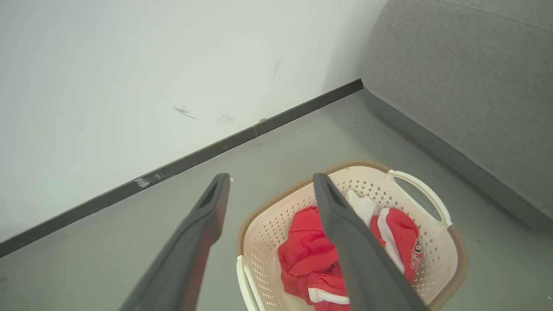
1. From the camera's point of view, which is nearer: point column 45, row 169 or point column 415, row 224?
point column 415, row 224
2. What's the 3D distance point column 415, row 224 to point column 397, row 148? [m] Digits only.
0.270
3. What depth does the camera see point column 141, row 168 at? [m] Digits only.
0.543
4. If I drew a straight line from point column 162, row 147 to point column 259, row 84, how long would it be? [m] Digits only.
0.294
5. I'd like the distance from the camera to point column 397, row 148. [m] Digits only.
0.547
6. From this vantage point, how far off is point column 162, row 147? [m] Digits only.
0.531
